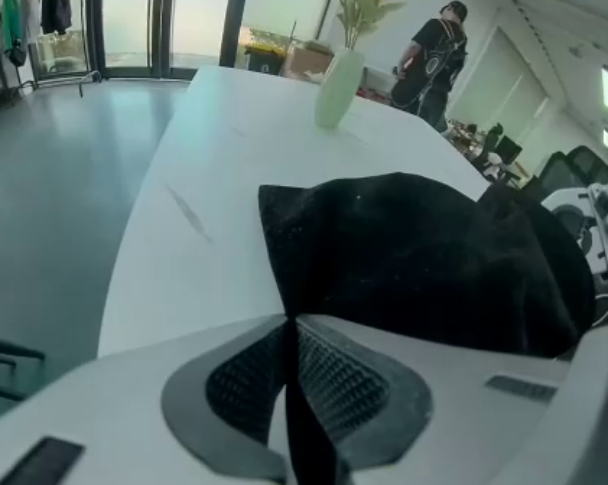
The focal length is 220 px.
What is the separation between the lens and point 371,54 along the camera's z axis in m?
1.879

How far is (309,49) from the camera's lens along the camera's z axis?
5.263ft

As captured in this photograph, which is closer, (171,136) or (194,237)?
(194,237)

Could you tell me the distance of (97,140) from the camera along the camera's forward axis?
1093 millimetres

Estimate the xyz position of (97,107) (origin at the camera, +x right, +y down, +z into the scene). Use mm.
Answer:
(-1901, -1169, 1262)

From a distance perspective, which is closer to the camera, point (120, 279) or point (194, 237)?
point (120, 279)

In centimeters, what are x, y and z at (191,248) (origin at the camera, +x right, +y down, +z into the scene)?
(-8.0, 0.6, 14.6)

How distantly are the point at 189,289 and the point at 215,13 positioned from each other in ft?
9.458

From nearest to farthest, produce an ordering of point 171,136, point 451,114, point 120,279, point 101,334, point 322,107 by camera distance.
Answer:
point 101,334 → point 120,279 → point 171,136 → point 322,107 → point 451,114

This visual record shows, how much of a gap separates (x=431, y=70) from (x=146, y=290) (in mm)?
2202

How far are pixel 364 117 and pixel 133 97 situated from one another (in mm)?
2392

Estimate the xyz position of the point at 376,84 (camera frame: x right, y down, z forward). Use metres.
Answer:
(0.804, -1.657, 1.906)

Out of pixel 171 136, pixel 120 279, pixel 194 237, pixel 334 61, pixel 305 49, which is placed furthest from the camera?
pixel 305 49

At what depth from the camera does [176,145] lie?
200 millimetres

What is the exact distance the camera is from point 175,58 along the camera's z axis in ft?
5.632

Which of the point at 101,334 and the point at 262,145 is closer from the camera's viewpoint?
the point at 101,334

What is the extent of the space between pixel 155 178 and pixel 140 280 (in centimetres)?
10.1

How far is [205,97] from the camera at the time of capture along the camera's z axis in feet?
0.923

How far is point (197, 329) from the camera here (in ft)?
0.393

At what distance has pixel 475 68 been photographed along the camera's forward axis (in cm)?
217.6

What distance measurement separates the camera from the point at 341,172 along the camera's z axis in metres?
0.263

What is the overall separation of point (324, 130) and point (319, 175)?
0.423ft

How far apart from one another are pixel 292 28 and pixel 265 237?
283.6 centimetres
